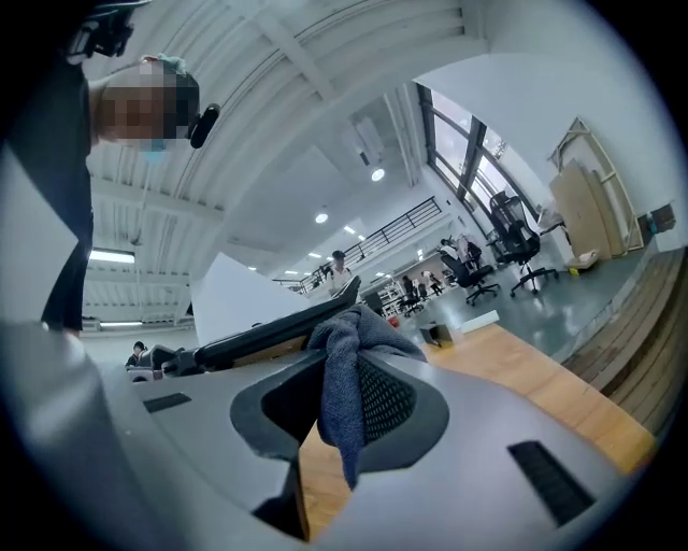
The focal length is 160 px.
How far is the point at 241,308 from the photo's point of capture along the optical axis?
332.2 cm

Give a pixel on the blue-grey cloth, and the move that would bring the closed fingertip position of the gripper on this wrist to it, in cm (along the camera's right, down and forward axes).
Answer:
(342,394), offset (0.6, 1.7, -2.6)

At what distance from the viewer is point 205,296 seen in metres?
2.631

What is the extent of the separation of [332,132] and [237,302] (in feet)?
16.997

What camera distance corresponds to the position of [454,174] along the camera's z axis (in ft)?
12.583

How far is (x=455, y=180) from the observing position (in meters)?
4.071

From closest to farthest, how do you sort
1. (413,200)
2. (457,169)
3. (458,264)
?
1. (458,264)
2. (457,169)
3. (413,200)

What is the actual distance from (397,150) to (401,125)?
131.9 centimetres

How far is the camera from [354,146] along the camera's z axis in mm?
4421

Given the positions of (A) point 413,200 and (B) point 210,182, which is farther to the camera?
(A) point 413,200

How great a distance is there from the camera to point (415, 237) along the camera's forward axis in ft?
19.862

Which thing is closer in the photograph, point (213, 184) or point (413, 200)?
point (213, 184)

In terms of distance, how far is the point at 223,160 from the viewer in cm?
129.4

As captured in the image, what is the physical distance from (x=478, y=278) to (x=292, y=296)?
5183 millimetres

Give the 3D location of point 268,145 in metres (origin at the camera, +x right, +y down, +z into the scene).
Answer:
(-0.789, -1.325, 1.355)

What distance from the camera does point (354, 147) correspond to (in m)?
4.450

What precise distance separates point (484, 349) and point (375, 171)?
6534 millimetres

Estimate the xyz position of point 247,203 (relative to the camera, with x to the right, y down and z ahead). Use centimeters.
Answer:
(-117.4, -84.0, 173.7)
